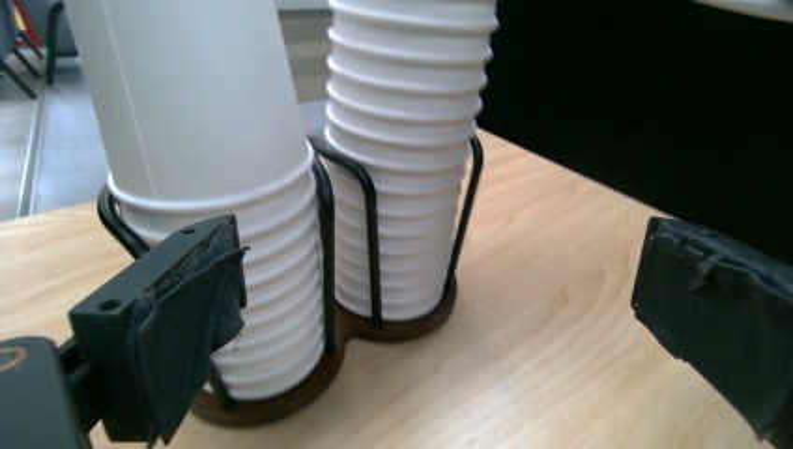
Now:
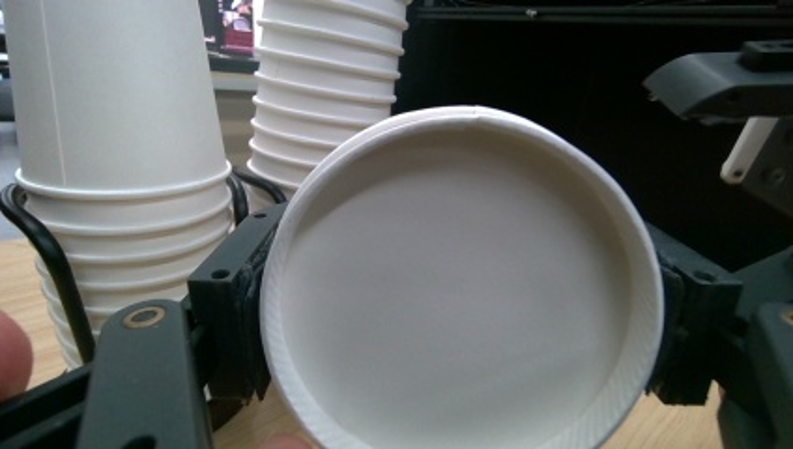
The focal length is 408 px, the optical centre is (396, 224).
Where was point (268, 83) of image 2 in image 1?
[344, 47]
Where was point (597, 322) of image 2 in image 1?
out of view
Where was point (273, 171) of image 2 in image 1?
[354, 146]
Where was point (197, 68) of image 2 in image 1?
[270, 50]
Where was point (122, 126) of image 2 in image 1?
[202, 133]
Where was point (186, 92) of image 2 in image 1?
[262, 83]
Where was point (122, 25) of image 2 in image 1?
[189, 19]
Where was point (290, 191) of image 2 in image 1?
[372, 171]
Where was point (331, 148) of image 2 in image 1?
[418, 122]
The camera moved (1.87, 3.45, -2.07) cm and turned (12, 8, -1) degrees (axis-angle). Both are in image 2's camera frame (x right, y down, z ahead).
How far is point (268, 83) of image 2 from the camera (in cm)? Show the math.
Same point in image 1: (344, 47)
Lens distortion: small
Without the rotation = (344, 47) rotated by (-12, -8, 1) degrees = (292, 137)
Shift in y = 137 - 83 = 54 px
Pixels from centre = 137 - 224 = -87 px
Depth = (focal length × move down - pixels from centre × move ahead) / shift = (408 × 3.45 - (-87) × (-2.07)) / 54 = (1407.6 - 180.09) / 54 = 1227.51 / 54 = 22.7 cm
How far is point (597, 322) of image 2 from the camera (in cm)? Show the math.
Same point in image 1: out of view, so can't triangulate
Depth ≈ 8.1 cm
